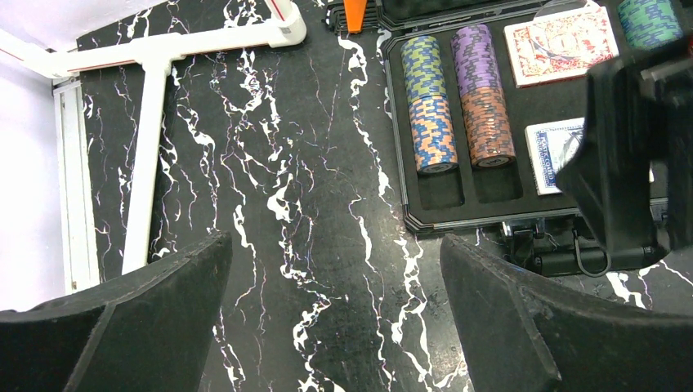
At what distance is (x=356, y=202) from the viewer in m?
0.403

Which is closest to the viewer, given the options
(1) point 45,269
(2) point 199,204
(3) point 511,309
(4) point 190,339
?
(3) point 511,309

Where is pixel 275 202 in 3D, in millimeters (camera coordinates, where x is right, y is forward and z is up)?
(-77, 423, -4)

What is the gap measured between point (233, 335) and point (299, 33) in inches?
14.50

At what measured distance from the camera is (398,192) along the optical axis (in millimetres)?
396

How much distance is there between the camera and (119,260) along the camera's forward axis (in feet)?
1.477

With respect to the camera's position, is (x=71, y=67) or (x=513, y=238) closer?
(x=513, y=238)

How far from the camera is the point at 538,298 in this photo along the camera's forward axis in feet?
0.263

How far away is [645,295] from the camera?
1.089 ft

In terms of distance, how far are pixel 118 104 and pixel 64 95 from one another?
0.139 meters

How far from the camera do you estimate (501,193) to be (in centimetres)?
34.2

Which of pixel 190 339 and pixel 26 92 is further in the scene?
pixel 26 92

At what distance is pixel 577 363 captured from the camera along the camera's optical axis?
0.211 ft

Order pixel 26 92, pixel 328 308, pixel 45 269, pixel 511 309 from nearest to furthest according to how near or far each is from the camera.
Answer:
pixel 511 309, pixel 328 308, pixel 45 269, pixel 26 92

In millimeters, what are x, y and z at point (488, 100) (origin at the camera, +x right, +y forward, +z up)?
(137, 324, 91)

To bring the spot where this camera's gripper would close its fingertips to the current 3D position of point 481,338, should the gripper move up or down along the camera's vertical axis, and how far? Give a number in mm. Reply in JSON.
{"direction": "down", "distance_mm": 25}

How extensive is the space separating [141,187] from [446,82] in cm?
37.8

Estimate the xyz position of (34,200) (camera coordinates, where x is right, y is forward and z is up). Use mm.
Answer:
(-443, 506, -1)

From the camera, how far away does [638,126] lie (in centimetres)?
14.7

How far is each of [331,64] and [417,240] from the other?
0.241 metres

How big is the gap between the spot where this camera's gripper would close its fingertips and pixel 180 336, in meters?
0.068

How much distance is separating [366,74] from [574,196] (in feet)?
0.918

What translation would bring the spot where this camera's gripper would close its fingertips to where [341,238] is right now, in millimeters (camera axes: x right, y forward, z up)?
(4, 250, -27)

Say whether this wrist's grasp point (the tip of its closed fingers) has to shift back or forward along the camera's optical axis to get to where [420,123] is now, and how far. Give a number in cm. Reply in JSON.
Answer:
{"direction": "forward", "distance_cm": 18.8}

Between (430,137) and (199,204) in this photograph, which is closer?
(430,137)

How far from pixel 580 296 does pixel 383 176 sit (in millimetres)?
325

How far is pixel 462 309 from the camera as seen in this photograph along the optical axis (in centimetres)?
12.4
